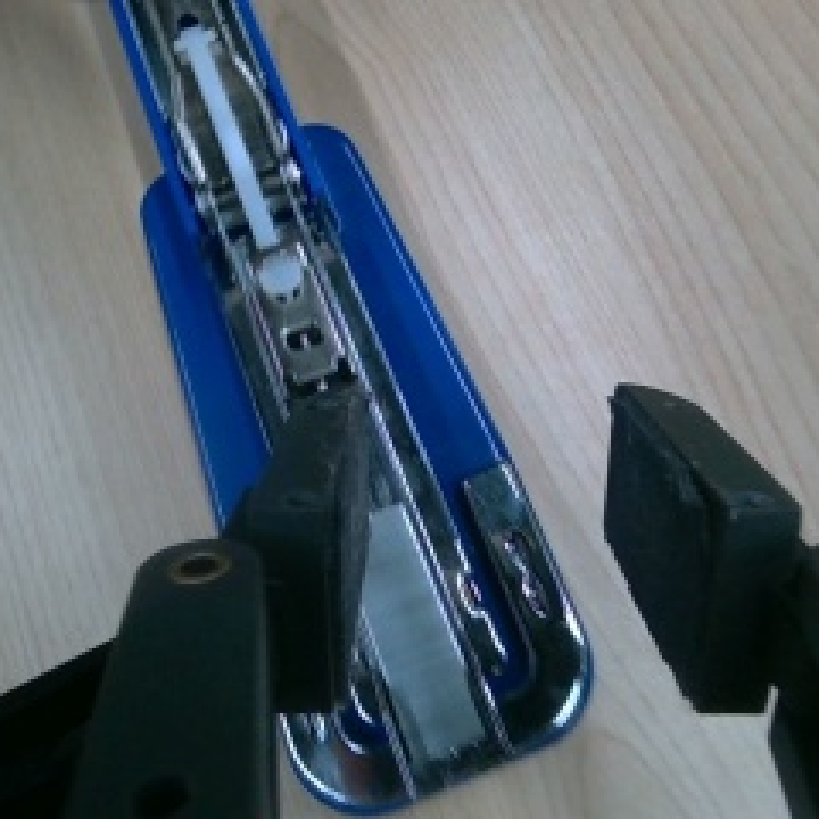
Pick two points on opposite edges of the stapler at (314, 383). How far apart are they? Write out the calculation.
Physical size ≈ 5.2 cm
Opposite edges: (196, 423), (449, 338)
Size in the image = √((449 - 196)² + (423 - 338)²) = 267 px
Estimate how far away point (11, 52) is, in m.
0.178
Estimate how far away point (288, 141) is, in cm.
13.5
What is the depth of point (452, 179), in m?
0.169
